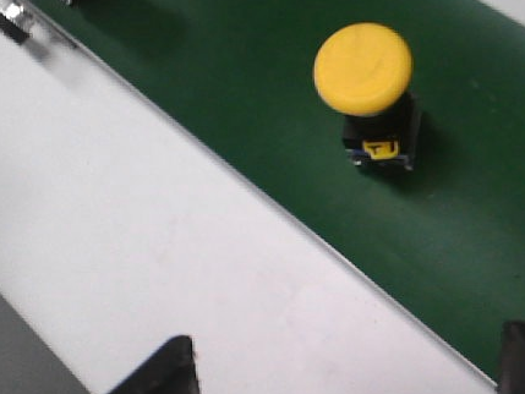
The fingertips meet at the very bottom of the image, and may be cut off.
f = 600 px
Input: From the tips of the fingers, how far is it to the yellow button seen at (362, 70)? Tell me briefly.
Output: 12.8cm in a straight line.
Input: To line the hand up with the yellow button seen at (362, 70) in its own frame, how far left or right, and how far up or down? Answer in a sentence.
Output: Move 0.4cm right and 4.2cm up.
